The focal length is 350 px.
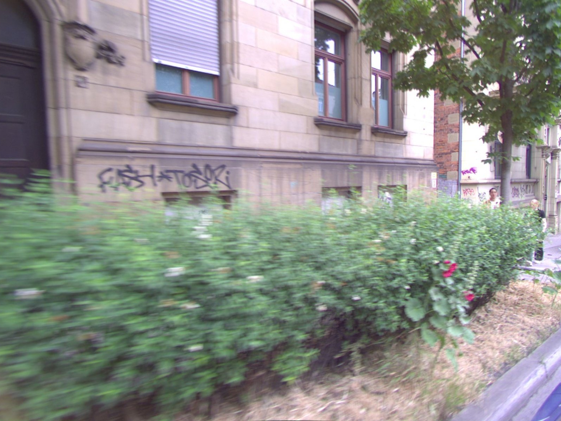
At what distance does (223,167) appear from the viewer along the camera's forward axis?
5101 millimetres

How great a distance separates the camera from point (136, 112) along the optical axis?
4445mm

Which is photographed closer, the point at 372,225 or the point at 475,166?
the point at 372,225

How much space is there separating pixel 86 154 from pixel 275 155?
107 inches

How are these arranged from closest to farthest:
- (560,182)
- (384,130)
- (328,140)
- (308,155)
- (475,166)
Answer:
(308,155) → (328,140) → (384,130) → (475,166) → (560,182)

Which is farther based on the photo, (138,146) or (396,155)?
(396,155)

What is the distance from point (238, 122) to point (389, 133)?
154 inches

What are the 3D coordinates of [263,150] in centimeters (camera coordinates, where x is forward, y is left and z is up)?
(565, 26, 94)

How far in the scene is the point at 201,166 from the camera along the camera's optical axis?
4921 millimetres

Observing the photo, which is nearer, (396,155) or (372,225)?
(372,225)

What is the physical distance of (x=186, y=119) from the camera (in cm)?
486

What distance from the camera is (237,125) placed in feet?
17.5

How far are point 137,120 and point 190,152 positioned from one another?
0.75 metres

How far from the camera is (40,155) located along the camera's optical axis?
164 inches

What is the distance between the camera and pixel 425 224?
2715 mm

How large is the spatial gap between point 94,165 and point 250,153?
7.10 ft

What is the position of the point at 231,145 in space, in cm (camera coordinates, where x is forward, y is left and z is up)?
(527, 72, 94)

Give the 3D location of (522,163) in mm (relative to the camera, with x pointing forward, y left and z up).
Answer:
(13231, -9452, 1772)

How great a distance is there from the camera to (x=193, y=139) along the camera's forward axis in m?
4.90

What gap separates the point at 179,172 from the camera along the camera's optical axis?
4720 mm

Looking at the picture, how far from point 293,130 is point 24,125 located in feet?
12.2

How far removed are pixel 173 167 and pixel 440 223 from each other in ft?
11.2

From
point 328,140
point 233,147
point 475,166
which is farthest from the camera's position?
point 475,166
